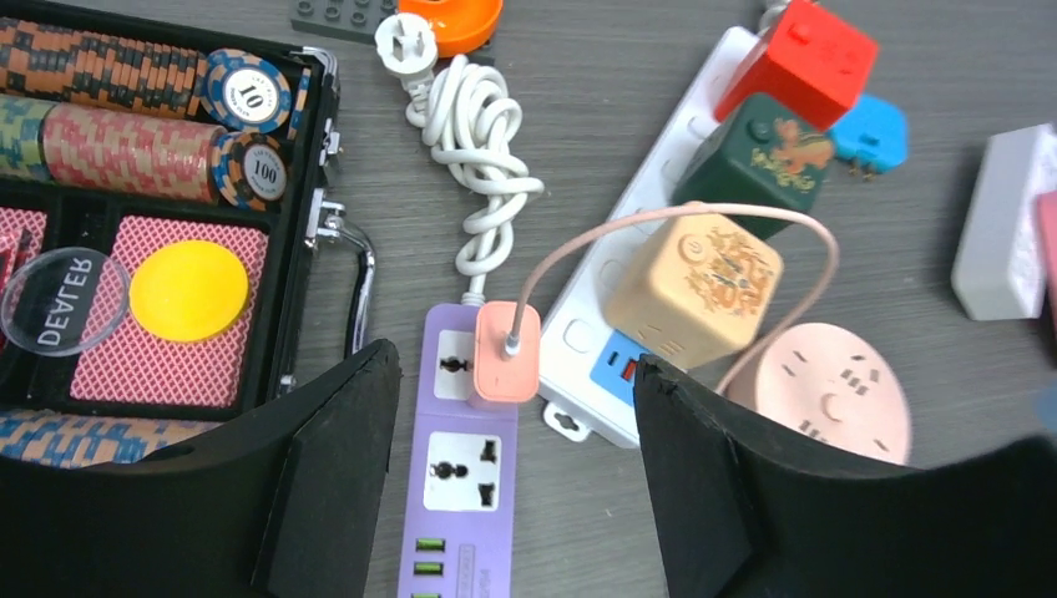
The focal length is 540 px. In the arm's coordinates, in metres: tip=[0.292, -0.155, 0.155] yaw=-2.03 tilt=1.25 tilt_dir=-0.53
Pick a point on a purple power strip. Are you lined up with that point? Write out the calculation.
Purple power strip: at (464, 449)
Going straight down, the gripper lands at: (467, 425)
Error right in the picture ≈ -0.001 m
Error up in the picture ≈ -0.011 m
Picture right, in the arm's axes = (cos(yaw), sin(yaw)) = (cos(-2.03), sin(-2.03)) = (-0.443, -0.896)
Picture up, in the arm's axes = (-sin(yaw), cos(yaw)) = (0.896, -0.443)
Move = error right × picture right + error up × picture up = -0.001 × (-0.443, -0.896) + (-0.011) × (0.896, -0.443) = (-0.009, 0.006) m
Goal = tip + move = (0.292, -0.155) + (-0.009, 0.006) = (0.283, -0.149) m
Length of the move = √((-0.009)² + 0.006²) = 0.011 m
Lined up (within 0.02 m)? 0.011 < 0.02, so yes
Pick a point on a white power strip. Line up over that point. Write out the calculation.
White power strip: at (588, 354)
Going straight down, the gripper lands at: (467, 425)
Error right in the picture ≈ 0.061 m
Error up in the picture ≈ 0.038 m
Picture right, in the arm's axes = (cos(yaw), sin(yaw)) = (cos(-2.03), sin(-2.03)) = (-0.443, -0.896)
Picture up, in the arm's axes = (-sin(yaw), cos(yaw)) = (0.896, -0.443)
Move = error right × picture right + error up × picture up = 0.061 × (-0.443, -0.896) + 0.038 × (0.896, -0.443) = (0.007, -0.071) m
Goal = tip + move = (0.292, -0.155) + (0.007, -0.071) = (0.299, -0.226) m
Length of the move = √(0.007² + (-0.071)²) = 0.071 m
Lined up already (within 0.02 m)? 0.071 ≥ 0.02, so no
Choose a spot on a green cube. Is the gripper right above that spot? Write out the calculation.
Green cube: at (760, 158)
Going straight down, the gripper lands at: (467, 425)
Error right in the picture ≈ 0.134 m
Error up in the picture ≈ 0.126 m
Picture right, in the arm's axes = (cos(yaw), sin(yaw)) = (cos(-2.03), sin(-2.03)) = (-0.443, -0.896)
Picture up, in the arm's axes = (-sin(yaw), cos(yaw)) = (0.896, -0.443)
Move = error right × picture right + error up × picture up = 0.134 × (-0.443, -0.896) + 0.126 × (0.896, -0.443) = (0.054, -0.176) m
Goal = tip + move = (0.292, -0.155) + (0.054, -0.176) = (0.346, -0.331) m
Length of the move = √(0.054² + (-0.176)²) = 0.184 m
Lined up (within 0.02 m)? 0.184 ≥ 0.02, so no
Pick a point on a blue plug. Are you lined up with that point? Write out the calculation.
Blue plug: at (868, 133)
Going straight down, the gripper lands at: (467, 425)
Error right in the picture ≈ 0.289 m
Error up in the picture ≈ 0.222 m
Picture right, in the arm's axes = (cos(yaw), sin(yaw)) = (cos(-2.03), sin(-2.03)) = (-0.443, -0.896)
Picture up, in the arm's axes = (-sin(yaw), cos(yaw)) = (0.896, -0.443)
Move = error right × picture right + error up × picture up = 0.289 × (-0.443, -0.896) + 0.222 × (0.896, -0.443) = (0.071, -0.357) m
Goal = tip + move = (0.292, -0.155) + (0.071, -0.357) = (0.363, -0.512) m
Length of the move = √(0.071² + (-0.357)²) = 0.364 m
Lined up (within 0.02 m)? 0.364 ≥ 0.02, so no
